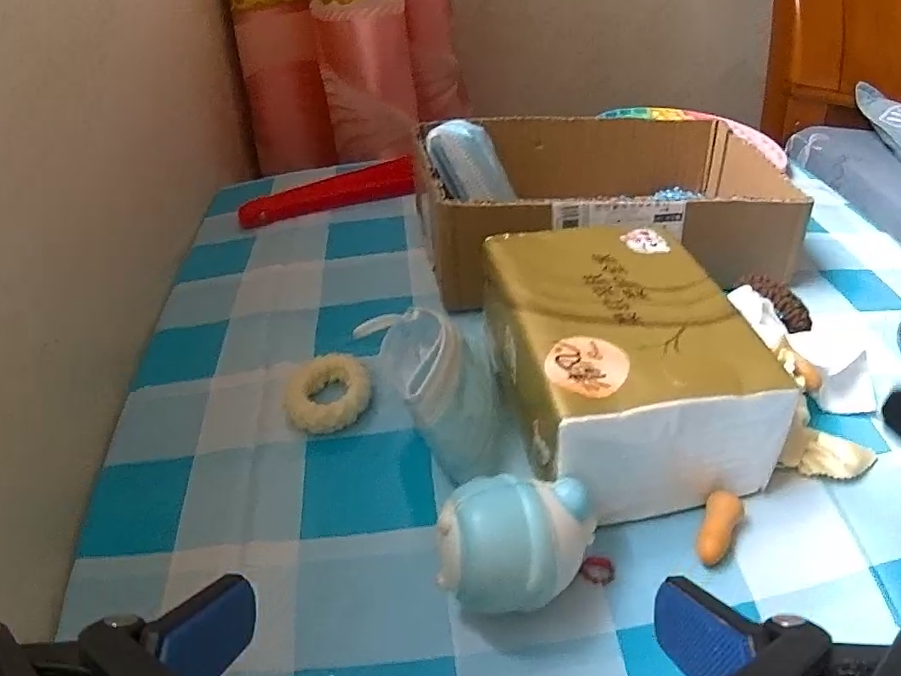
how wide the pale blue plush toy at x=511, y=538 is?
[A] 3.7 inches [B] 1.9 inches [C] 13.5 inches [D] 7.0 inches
B
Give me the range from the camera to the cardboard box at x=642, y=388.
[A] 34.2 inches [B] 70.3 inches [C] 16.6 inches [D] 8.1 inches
D
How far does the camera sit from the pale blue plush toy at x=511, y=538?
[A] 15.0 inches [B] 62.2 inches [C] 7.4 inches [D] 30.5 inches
C
